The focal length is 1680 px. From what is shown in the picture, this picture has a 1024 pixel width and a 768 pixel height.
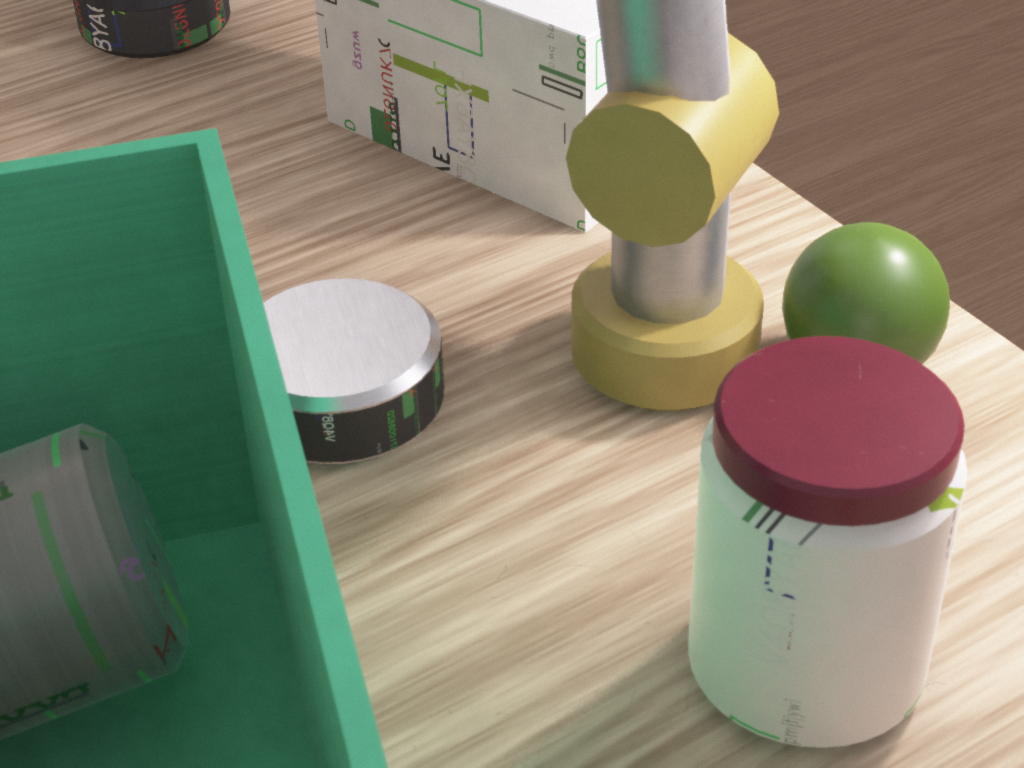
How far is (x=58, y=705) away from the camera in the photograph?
1.671 ft

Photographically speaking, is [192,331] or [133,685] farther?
[192,331]

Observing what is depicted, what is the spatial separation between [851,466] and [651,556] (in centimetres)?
14.9

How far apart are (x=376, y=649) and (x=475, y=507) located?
0.08 m

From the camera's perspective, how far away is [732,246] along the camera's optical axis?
77.4 cm

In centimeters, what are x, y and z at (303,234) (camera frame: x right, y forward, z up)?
(-9.8, 79.0, 7.0)

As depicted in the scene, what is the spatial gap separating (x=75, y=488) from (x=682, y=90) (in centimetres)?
26.0

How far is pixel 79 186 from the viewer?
52.9cm

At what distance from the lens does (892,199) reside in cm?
246.6

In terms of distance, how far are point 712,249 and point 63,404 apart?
9.95 inches

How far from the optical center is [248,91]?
0.90m

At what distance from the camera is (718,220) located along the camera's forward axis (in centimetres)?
65.1

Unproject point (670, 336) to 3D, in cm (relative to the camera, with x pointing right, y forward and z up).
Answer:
(6.3, 66.7, 1.9)

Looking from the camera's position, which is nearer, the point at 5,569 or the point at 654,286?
the point at 5,569

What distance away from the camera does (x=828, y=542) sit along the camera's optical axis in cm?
48.9

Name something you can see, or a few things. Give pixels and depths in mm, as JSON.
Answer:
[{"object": "jar", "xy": [823, 538], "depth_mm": 489}, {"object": "ball", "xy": [868, 290], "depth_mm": 650}]

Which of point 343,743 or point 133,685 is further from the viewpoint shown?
point 133,685

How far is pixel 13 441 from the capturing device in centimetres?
58.3
